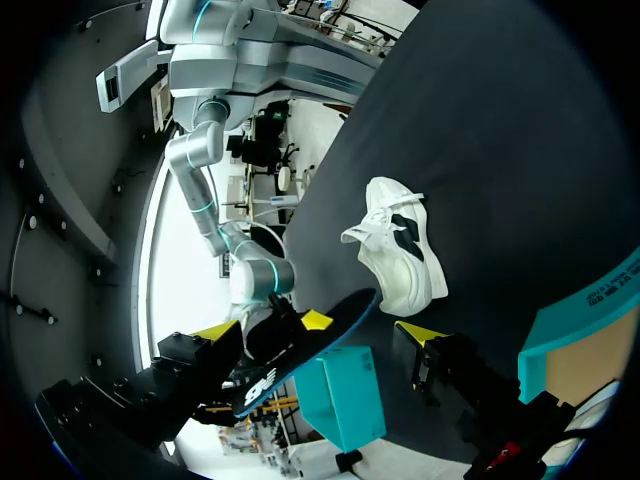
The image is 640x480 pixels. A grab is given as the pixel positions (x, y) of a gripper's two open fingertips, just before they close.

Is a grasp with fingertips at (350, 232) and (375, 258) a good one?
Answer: Yes

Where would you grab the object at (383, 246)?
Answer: [[353, 248], [361, 218]]

